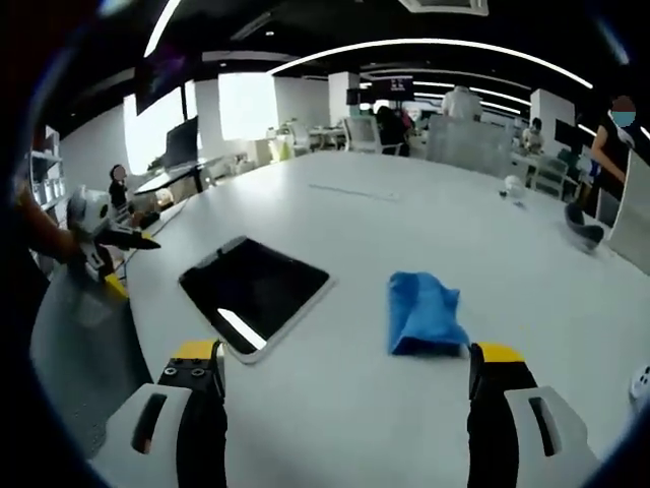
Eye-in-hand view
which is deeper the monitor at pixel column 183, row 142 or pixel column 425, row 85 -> Pixel column 425, row 85
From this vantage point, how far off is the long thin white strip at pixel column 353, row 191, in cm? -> Approximately 57.6 cm
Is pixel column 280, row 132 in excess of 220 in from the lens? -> No
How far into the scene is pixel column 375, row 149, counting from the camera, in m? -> Approximately 2.049 m
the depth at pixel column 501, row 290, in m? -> Approximately 0.242 m
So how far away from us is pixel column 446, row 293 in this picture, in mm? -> Approximately 230 mm
